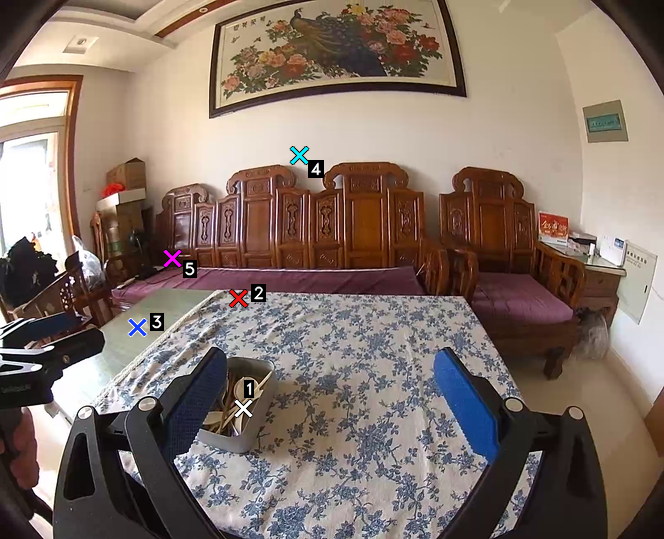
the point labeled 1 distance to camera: 0.43 m
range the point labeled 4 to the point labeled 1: 1.52 m
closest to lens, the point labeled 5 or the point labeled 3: the point labeled 3
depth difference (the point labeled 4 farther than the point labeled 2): 0.57 m
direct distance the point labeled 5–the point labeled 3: 1.30 m
